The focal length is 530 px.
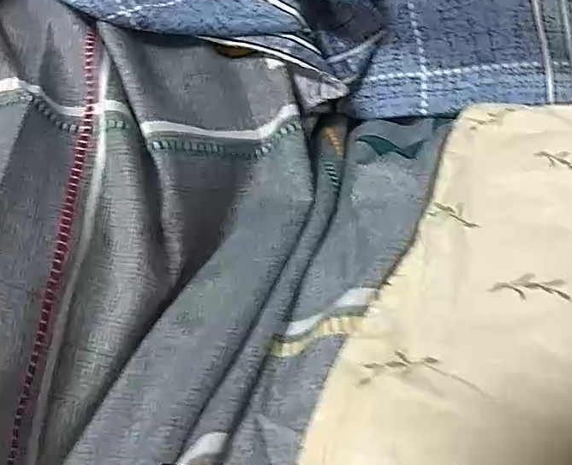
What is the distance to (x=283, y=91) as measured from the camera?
26.7cm

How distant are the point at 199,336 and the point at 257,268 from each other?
0.038 meters

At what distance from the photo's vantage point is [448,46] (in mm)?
271

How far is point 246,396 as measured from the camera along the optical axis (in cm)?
16.7

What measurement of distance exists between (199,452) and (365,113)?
21.5 centimetres

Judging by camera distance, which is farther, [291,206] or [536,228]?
[291,206]

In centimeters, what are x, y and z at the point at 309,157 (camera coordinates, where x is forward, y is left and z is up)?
(26.9, -1.1, 3.8)

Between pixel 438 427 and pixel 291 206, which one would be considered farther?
pixel 291 206

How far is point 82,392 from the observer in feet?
0.602

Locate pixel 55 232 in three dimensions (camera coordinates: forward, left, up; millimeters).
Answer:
(197, 92, 3)

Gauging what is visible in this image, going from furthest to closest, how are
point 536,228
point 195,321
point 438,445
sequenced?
point 195,321 → point 536,228 → point 438,445

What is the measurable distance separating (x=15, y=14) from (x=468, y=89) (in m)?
0.256

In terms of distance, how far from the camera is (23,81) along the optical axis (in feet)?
0.727

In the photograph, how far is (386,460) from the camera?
125mm

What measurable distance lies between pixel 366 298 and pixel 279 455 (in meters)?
0.061

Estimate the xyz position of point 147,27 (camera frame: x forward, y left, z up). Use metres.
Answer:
(0.255, 0.076, 0.106)

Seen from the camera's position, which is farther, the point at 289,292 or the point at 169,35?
the point at 169,35

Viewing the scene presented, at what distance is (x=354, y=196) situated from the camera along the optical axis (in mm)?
225

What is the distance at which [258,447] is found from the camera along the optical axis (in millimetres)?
152

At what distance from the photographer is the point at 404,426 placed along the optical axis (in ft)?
0.427

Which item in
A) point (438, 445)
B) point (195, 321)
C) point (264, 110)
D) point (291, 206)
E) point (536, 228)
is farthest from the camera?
point (264, 110)

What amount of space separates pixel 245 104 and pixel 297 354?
14.5 centimetres

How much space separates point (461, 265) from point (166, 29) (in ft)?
0.623
